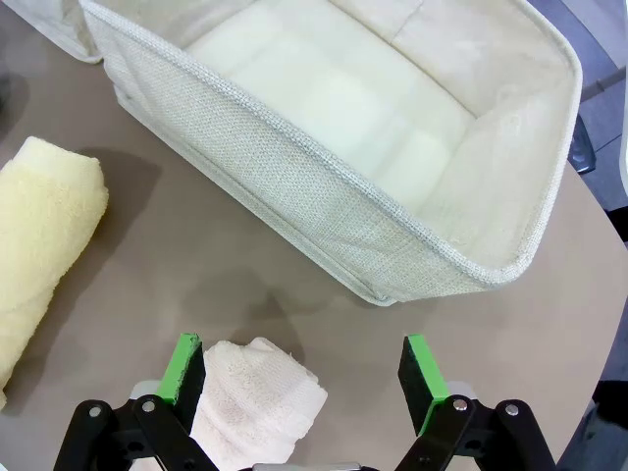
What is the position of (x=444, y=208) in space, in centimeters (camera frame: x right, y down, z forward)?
(9.2, -2.4, 24.3)

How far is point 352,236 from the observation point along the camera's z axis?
0.568 ft

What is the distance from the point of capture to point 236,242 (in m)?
0.242

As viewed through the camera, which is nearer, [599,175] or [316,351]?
[316,351]

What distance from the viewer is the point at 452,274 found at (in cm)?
14.6

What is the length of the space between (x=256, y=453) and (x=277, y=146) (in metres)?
0.158

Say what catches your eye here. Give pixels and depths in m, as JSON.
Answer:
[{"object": "pale pink towel", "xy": [251, 396], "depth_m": 0.174}]

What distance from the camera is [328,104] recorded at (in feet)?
0.872

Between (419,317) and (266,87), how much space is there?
21.2 cm

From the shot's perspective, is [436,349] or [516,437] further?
[436,349]

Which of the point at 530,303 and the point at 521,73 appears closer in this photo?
the point at 521,73

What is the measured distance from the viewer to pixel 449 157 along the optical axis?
0.282m

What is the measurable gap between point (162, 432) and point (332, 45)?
29.7 cm

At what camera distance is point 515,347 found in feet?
0.910

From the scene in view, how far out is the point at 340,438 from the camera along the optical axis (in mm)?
239

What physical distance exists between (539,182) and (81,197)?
25.4 cm

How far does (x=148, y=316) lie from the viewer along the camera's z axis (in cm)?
22.3

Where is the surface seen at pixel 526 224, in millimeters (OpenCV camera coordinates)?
(102, -9, 152)
